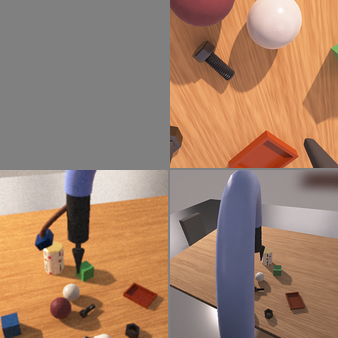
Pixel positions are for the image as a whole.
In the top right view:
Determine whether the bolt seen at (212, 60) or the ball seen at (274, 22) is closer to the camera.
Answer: Pretty sure it's the ball.
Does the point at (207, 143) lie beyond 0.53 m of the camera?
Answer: no
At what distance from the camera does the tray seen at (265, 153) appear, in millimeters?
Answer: About 369 mm from the camera.
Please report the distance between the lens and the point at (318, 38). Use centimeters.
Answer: 27.8 cm from the camera.
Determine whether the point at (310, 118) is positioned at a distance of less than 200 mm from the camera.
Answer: no
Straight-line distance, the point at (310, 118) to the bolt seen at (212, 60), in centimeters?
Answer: It's about 18.3 cm.
